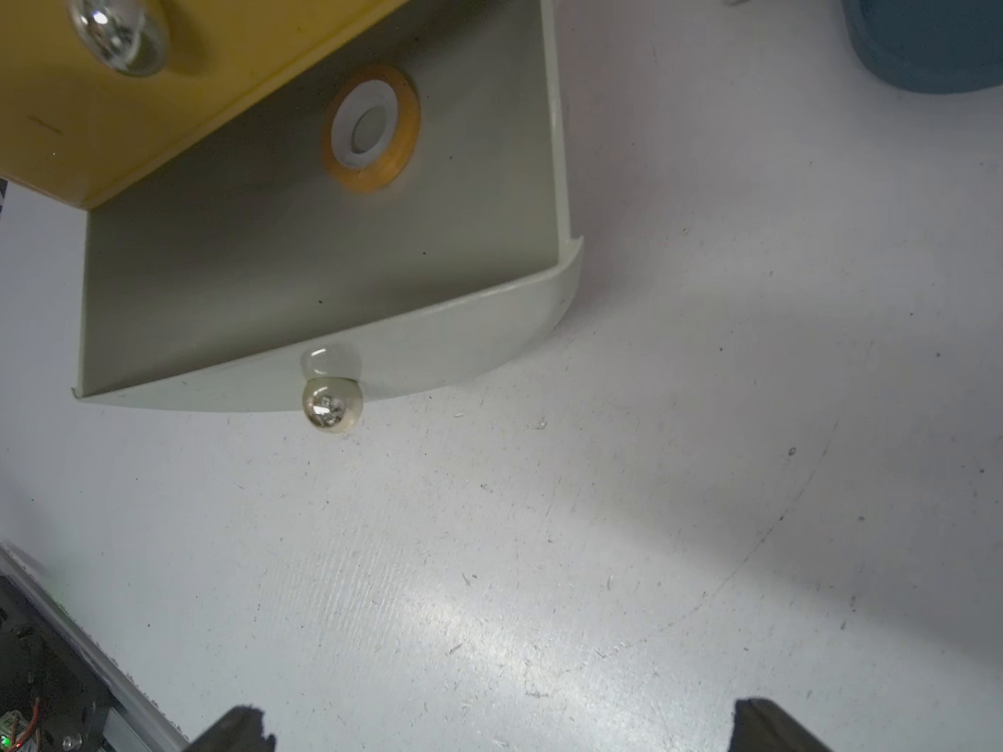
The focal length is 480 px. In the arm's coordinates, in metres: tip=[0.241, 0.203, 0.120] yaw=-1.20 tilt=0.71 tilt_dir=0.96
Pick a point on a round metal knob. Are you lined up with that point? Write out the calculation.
Round metal knob: pixel (120, 28)
Going straight down, the gripper lands at: (590, 609)
Gap right in the image ≈ -0.084 m
Gap up in the image ≈ 0.150 m
Image right, in the arm's axes = (cos(yaw), sin(yaw)) = (cos(-1.20), sin(-1.20)) = (0.362, -0.932)
Image up, in the arm's axes = (-sin(yaw), cos(yaw)) = (0.932, 0.362)
Move = gap right × image right + gap up × image up = -0.084 × (0.362, -0.932) + 0.150 × (0.932, 0.362) = (0.109, 0.133) m
New position = tip + move = (0.241, 0.203) + (0.109, 0.133) = (0.350, 0.336) m
Length of the move = √(0.109² + 0.133²) = 0.172 m
Lined up (within 0.02 m)? 0.172 ≥ 0.02, so no
